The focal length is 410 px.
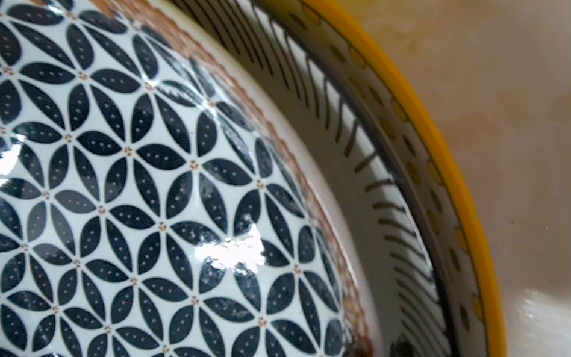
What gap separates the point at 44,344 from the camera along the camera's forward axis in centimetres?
19.7

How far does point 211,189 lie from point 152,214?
0.029 metres

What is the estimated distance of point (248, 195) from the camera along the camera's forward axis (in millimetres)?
135

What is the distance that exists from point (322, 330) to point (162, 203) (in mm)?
69

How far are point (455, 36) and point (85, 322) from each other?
17.3cm

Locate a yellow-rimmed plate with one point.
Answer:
[467,230]

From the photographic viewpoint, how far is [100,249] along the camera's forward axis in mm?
176

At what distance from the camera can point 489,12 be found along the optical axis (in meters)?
0.097

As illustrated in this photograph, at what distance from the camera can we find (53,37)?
141 millimetres

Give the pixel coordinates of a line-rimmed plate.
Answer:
(379,167)

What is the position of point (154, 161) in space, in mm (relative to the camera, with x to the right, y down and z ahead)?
(-42, -6, 151)

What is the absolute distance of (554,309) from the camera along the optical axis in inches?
4.28

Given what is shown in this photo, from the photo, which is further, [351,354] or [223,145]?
[223,145]

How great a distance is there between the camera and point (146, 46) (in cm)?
12.9

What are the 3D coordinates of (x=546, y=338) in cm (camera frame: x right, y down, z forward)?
(7.8, 4.5, 11.2)

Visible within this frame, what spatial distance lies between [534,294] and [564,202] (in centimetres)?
2.9

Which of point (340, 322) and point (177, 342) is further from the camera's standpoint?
point (177, 342)

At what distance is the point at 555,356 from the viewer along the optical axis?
11.2 cm

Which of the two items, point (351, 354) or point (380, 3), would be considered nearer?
point (351, 354)
